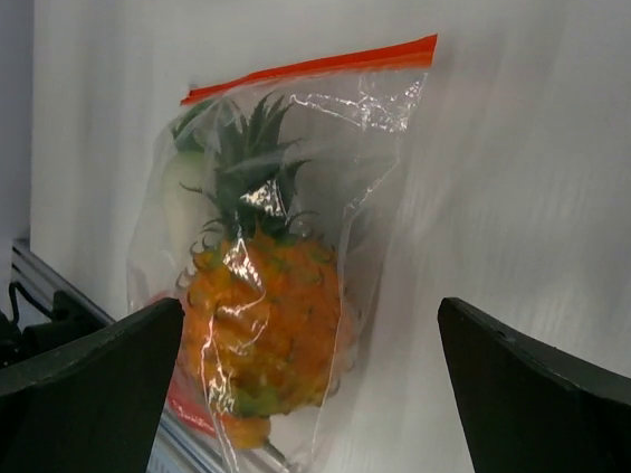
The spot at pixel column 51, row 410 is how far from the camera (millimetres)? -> 75 millimetres.
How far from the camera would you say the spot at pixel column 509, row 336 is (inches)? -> 4.3 inches.
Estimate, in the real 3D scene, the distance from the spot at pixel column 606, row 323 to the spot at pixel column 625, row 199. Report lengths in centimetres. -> 5.5 centimetres.
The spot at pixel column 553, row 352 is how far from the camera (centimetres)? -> 9.8 centimetres.
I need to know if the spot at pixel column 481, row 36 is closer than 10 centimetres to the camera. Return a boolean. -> False
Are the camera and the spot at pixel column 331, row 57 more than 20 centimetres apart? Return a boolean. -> True
